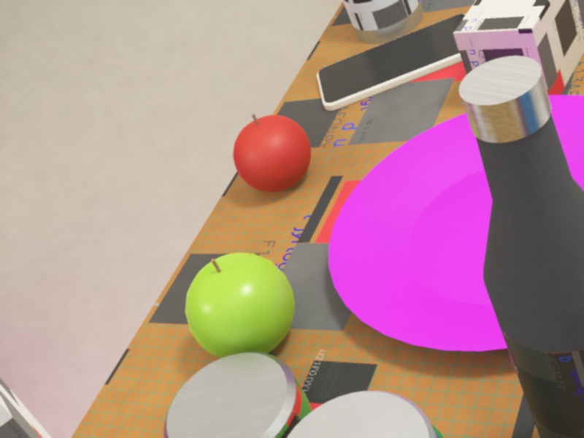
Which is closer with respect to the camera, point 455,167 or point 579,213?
point 579,213

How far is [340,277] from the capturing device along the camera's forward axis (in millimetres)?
626

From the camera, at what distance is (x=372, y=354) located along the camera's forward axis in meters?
0.591

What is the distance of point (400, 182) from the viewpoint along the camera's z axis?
27.21 inches

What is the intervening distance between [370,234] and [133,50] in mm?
2845

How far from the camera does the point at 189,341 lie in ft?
2.190

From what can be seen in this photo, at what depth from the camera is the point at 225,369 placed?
57.8 cm

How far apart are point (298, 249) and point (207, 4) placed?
286.1 cm

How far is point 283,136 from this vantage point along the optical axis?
731mm

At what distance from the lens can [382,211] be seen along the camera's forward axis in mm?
675

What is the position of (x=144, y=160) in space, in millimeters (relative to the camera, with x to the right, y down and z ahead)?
(-425, -169, 2734)

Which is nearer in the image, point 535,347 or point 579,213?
point 579,213

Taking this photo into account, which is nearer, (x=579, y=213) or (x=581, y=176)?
(x=579, y=213)

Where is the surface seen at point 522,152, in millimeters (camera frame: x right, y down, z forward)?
(84, -24, 345)

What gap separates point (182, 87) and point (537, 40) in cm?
239.4

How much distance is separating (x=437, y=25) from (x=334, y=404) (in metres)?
0.513

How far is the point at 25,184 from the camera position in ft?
9.521
